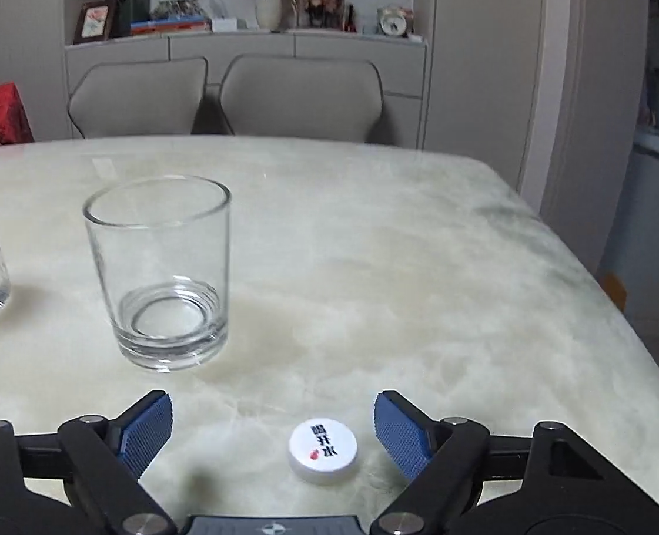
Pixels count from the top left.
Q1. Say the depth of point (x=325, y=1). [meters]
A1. 1.44 m

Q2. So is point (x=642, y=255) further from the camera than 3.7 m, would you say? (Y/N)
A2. N

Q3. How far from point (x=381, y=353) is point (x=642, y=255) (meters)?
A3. 1.78 m

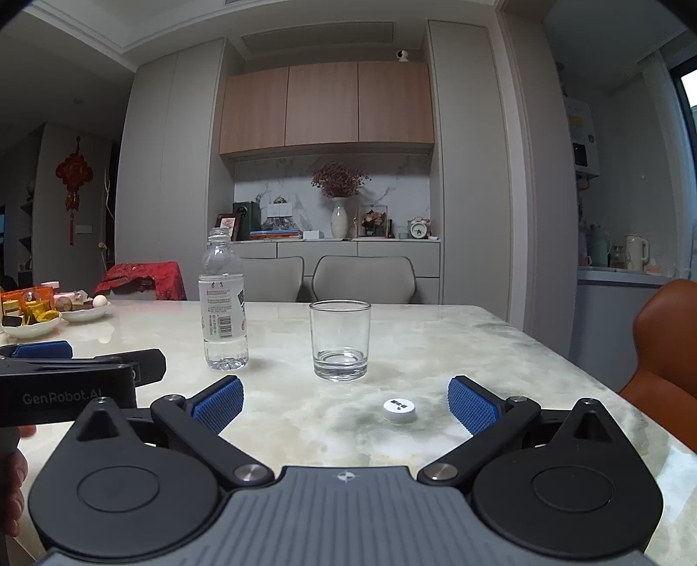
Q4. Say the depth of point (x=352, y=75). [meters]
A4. 1.55 m

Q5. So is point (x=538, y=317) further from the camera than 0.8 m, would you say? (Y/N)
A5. Y

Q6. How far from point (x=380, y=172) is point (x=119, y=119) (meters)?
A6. 2.07 m

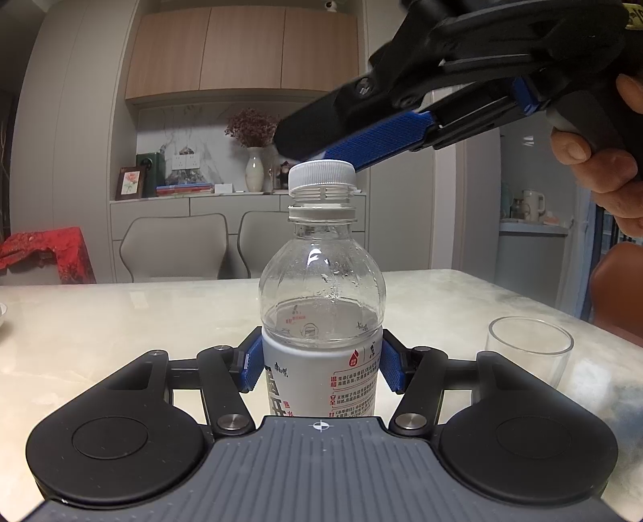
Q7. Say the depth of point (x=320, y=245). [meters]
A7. 0.12 m

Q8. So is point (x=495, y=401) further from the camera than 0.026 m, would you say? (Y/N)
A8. Y

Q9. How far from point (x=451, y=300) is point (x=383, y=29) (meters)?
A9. 1.61 m

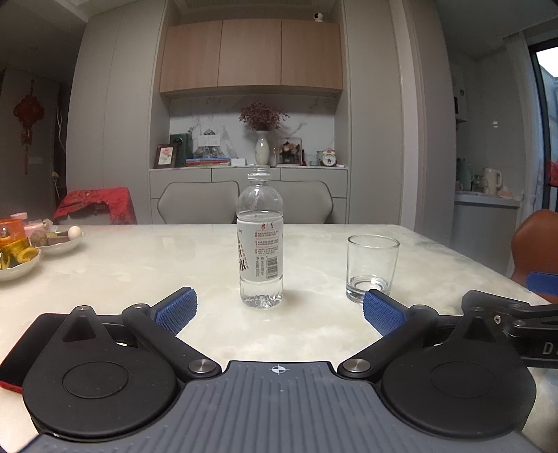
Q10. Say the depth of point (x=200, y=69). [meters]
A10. 1.51 m

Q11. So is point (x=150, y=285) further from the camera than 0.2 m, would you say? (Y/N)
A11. Y

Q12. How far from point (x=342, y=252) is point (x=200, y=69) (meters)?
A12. 1.64 m

